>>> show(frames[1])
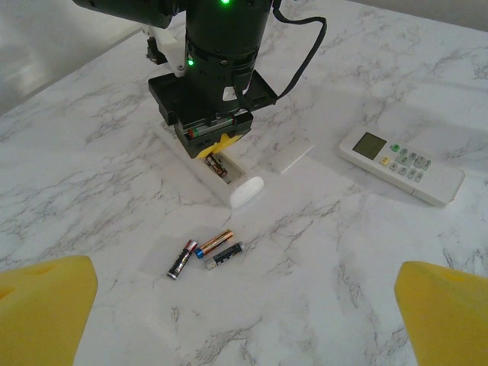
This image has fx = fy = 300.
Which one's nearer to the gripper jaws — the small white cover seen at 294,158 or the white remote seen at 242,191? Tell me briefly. The white remote is the closer one.
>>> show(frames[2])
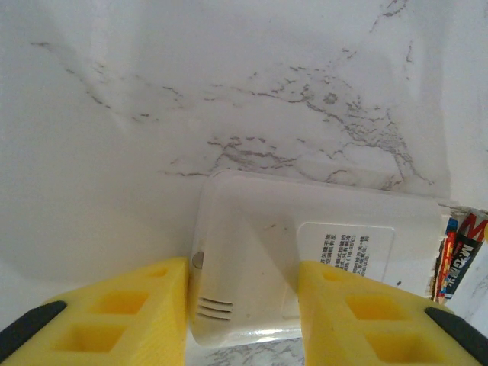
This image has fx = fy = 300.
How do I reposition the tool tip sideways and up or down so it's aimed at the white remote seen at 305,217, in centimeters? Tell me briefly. I'd say 1.7 cm to the right and 2.0 cm up.
